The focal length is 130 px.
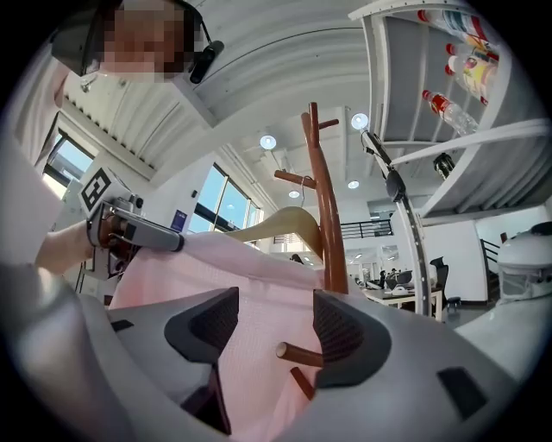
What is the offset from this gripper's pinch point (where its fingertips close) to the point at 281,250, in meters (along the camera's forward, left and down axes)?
(6.054, -0.281, 1.220)

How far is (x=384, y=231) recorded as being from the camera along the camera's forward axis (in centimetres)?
478.0

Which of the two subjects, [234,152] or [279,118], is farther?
[234,152]

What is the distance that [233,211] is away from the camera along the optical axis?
497.4 centimetres

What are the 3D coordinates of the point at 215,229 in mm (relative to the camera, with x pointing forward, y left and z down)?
(4028, 1981, 162)

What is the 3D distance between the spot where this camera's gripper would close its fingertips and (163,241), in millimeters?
150

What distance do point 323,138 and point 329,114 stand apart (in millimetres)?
979

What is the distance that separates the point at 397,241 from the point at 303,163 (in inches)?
203.62

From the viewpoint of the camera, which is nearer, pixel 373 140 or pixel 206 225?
pixel 373 140

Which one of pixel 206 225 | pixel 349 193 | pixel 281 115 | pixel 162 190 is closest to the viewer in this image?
pixel 281 115

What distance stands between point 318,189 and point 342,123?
17.410 feet

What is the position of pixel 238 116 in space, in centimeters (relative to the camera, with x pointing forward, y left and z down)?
(108.6, 38.3, -109.8)

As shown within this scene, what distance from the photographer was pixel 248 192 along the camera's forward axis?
18.609 ft

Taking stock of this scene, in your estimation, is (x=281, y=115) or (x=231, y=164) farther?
(x=231, y=164)

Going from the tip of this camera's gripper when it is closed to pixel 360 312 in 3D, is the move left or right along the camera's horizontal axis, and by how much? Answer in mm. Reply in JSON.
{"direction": "right", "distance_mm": 45}

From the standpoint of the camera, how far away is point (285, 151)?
14.427 feet

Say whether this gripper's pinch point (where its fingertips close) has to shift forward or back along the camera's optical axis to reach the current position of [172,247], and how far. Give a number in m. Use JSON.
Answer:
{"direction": "forward", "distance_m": 0.042}

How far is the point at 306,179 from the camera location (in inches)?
9.59

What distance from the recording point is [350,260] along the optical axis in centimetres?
533.4

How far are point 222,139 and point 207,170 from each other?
2.516 metres

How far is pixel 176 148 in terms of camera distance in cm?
162.8

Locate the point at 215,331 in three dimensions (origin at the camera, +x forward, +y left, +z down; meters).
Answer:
(0.061, 0.036, 0.065)

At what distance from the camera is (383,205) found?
5.140 meters

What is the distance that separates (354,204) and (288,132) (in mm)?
4447

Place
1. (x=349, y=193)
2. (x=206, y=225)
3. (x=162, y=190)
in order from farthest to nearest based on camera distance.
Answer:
(x=349, y=193) > (x=206, y=225) > (x=162, y=190)

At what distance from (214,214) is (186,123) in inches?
119.10

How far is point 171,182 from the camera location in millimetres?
2393
